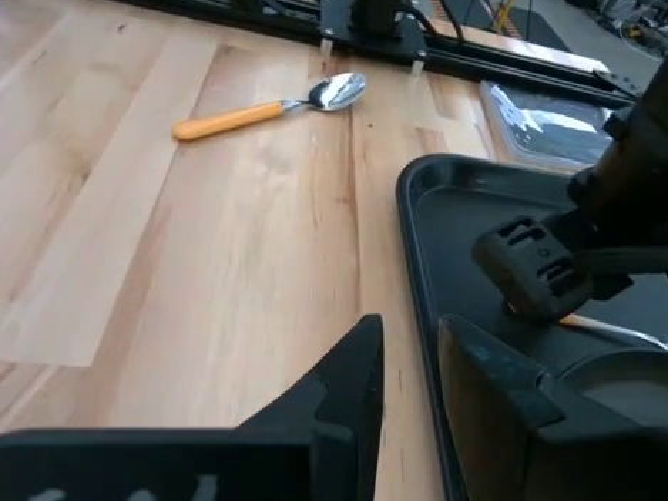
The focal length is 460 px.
From the lens, the surface at (2, 262) is about 264 mm away.
The surface at (459, 78) appears at a camera distance of 546 mm.
Seen from the camera, the surface at (389, 69) lies at a depth of 522 mm.
Comparing how far the surface at (74, 323) and the surface at (611, 174) are from the camera, the farther is the surface at (74, 323).
